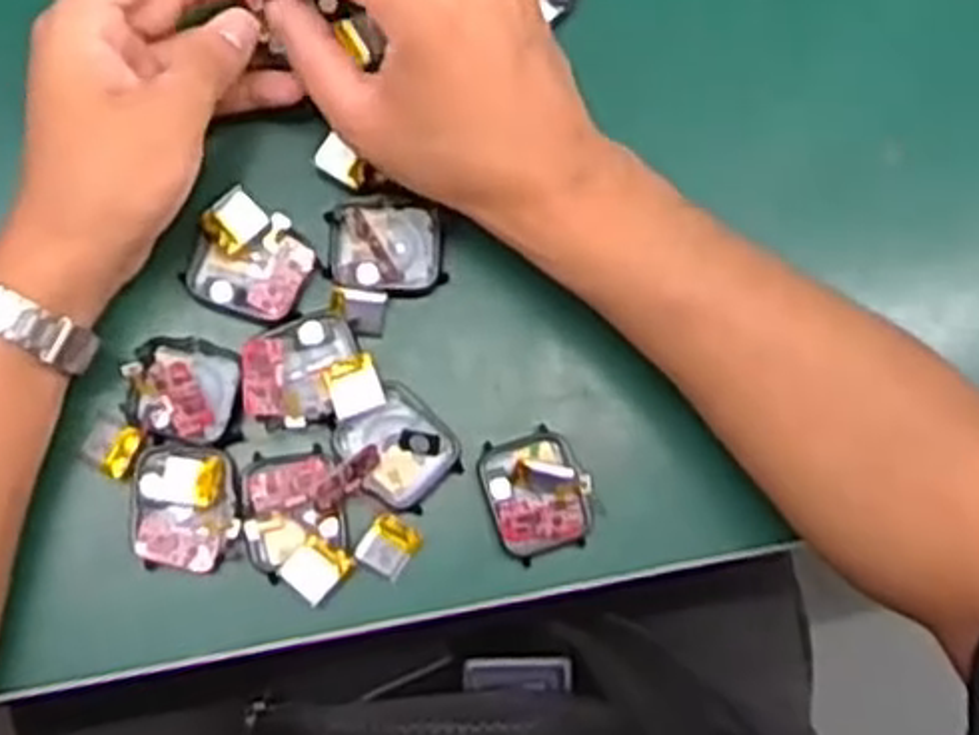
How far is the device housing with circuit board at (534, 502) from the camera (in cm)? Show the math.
Edge pixels: (538, 426), (581, 545)
Actual size: about 4.9 cm
Apparent size = sqrt((581 - 538)^2 + (545 - 426)^2) = 127 px
Focal length: about 1260 px
Depth = focal length * actual size / apparent size = 1260 * 4.9 / 127 = 48.6 cm
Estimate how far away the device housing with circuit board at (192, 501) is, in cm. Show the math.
Edge pixels: (184, 444), (184, 571)
Actual size: about 4.8 cm
Apparent size = 571 - 444 = 127 px
Depth = focal length * actual size / apparent size = 1260 * 4.8 / 127 = 47.6 cm
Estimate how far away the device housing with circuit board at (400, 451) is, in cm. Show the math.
Edge pixels: (341, 422), (419, 504)
Actual size: about 4.4 cm
Apparent size = sqrt((419 - 341)^2 + (504 - 422)^2) = 113 px
Depth = focal length * actual size / apparent size = 1260 * 4.4 / 113 = 49.1 cm
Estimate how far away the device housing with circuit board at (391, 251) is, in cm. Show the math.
Edge pixels: (328, 247), (443, 247)
Actual size: about 4.5 cm
Apparent size = 443 - 328 = 115 px
Depth = focal length * actual size / apparent size = 1260 * 4.5 / 115 = 49.3 cm
